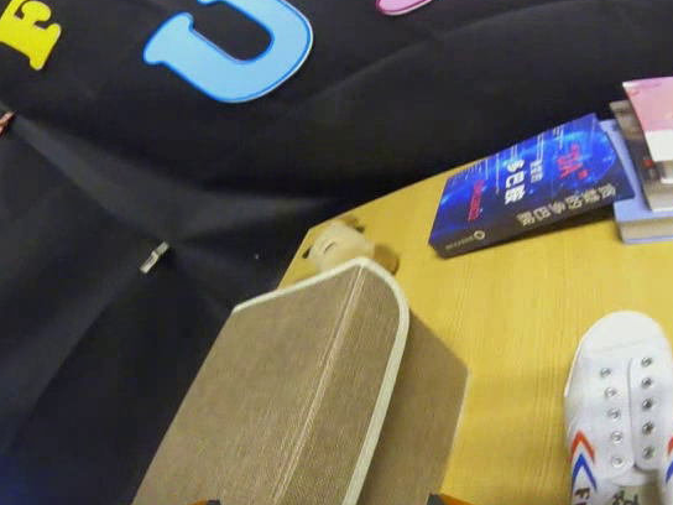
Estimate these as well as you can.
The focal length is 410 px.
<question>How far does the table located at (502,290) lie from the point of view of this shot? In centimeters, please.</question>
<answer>The depth is 42.8 cm.</answer>
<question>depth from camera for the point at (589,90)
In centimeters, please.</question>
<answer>Around 55.1 cm.</answer>
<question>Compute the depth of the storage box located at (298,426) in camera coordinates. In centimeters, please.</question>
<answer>I'd say 21.4 cm.</answer>
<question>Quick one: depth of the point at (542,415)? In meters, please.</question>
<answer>Depth: 0.278 m.</answer>
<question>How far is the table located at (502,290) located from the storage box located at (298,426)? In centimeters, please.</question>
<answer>roughly 30.8 cm</answer>
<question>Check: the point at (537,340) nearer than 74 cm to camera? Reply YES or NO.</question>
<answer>YES</answer>
